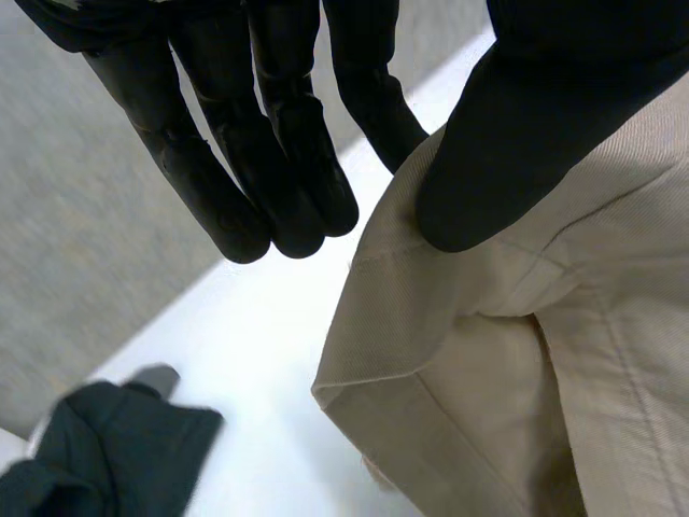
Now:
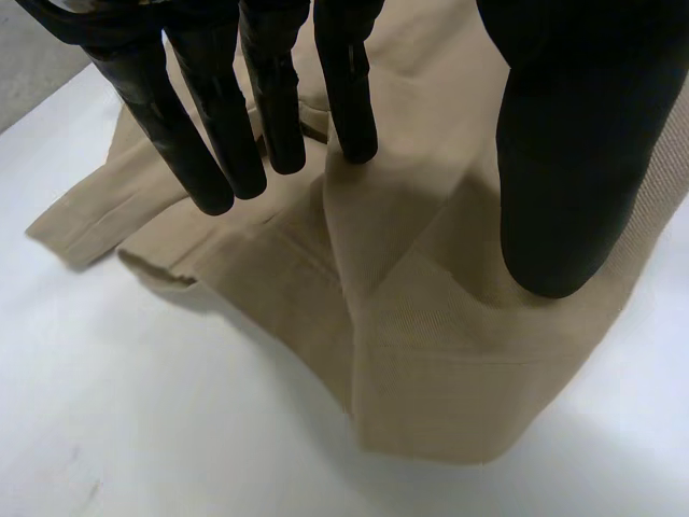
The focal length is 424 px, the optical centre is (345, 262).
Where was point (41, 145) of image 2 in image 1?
[252, 294]
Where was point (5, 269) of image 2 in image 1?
[257, 419]
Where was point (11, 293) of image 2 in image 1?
[268, 444]
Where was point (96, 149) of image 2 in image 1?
[306, 310]
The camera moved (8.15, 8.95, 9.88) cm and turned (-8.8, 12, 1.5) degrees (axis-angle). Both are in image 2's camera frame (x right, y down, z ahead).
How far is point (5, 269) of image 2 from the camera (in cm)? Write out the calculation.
Same point in image 1: (257, 419)
Lens distortion: small
Without the rotation = (257, 419) rotated by (8.8, -12, -1.5) degrees = (169, 359)
Parallax in x = 169 − 5 = 164 px
Pixels from centre = 169 − 345 = -176 px
Depth = (focal length × move right − pixels from centre × move ahead) ÷ parallax = (424 × 8.15 − (-176) × 9.88) ÷ 164 = (3455.6 − (-1738.88)) ÷ 164 = 5194.48 ÷ 164 = 31.7 cm
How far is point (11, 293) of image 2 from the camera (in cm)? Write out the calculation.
Same point in image 1: (268, 444)
Lens distortion: small
Without the rotation = (268, 444) rotated by (8.8, -12, -1.5) degrees = (182, 382)
Parallax in x = 182 − 11 = 171 px
Pixels from centre = 182 − 345 = -163 px
Depth = (focal length × move right − pixels from centre × move ahead) ÷ parallax = (424 × 8.15 − (-163) × 9.88) ÷ 171 = (3455.6 − (-1610.44)) ÷ 171 = 5066.04 ÷ 171 = 29.6 cm
